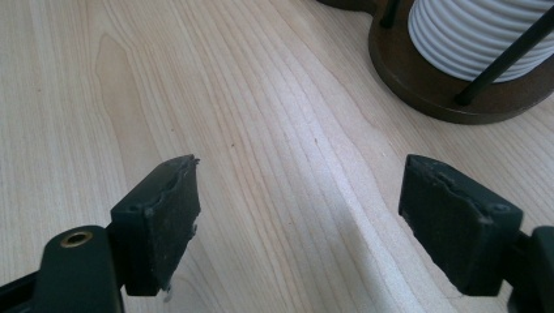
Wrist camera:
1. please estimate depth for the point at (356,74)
Approx. 17.4 cm.
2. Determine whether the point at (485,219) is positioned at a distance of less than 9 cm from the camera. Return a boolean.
True
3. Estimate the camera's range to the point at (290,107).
Approx. 16.8 cm.
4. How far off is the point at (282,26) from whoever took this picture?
Approx. 19.2 cm.
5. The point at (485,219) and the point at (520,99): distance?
Approx. 12.7 cm.
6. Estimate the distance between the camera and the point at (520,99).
Approx. 14.9 cm.
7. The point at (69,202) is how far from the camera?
Approx. 15.5 cm.
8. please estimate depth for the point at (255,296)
Approx. 13.2 cm.
